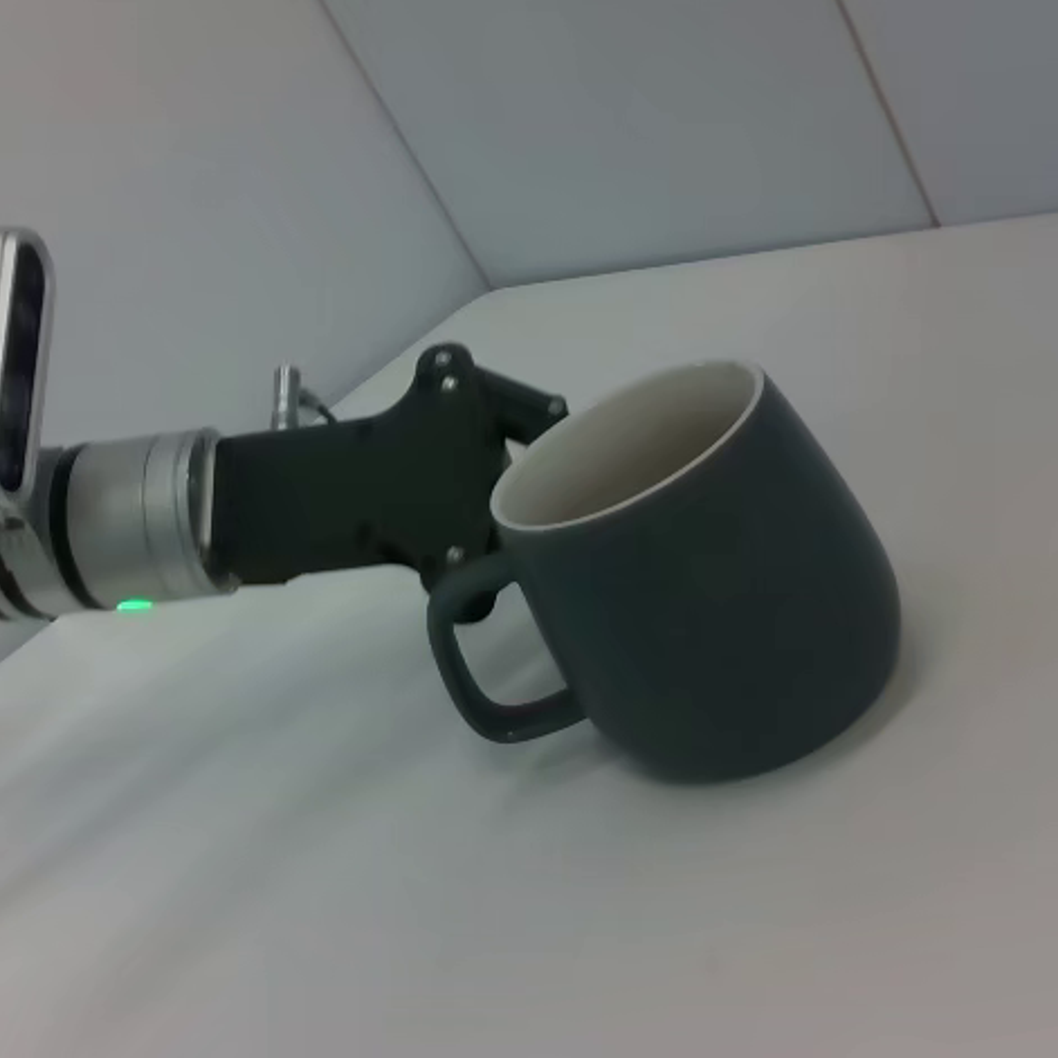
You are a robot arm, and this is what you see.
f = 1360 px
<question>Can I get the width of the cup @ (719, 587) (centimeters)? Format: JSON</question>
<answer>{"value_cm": 13}</answer>
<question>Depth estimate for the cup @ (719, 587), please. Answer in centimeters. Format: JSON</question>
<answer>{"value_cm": 34}</answer>
